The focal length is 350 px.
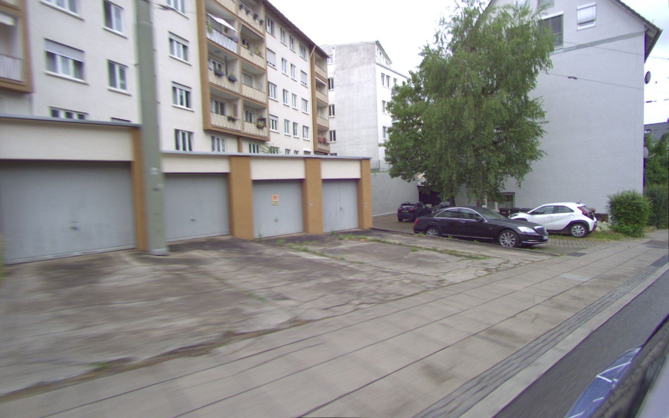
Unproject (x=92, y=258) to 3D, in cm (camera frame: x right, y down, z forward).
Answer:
(-500, 109, 728)

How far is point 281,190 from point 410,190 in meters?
30.0

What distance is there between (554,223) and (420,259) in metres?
11.3

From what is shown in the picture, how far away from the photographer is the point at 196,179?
11.5m

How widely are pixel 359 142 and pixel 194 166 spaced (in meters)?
37.8

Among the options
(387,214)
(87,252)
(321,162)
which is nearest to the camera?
(87,252)

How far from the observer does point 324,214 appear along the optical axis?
15.0 metres

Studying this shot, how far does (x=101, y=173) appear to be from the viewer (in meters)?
8.27

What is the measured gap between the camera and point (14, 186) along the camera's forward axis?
7.29m

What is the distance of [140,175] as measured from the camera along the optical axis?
8447 millimetres

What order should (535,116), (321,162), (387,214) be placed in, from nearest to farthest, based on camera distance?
(321,162) < (535,116) < (387,214)

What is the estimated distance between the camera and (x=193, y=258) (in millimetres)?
7781

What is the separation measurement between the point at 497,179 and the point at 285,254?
1749cm

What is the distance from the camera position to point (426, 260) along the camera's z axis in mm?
8342

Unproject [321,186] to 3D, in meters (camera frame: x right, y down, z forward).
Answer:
(-0.35, -0.72, 14.33)

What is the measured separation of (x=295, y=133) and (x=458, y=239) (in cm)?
2516

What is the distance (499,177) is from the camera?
71.3 ft

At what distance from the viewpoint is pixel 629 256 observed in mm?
9806

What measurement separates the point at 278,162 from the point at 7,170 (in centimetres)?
767

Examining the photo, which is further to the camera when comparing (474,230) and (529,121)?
(529,121)

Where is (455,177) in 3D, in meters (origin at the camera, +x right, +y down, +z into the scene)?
(7.08, -1.52, 19.58)

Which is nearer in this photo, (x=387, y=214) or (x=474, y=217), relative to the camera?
(x=474, y=217)
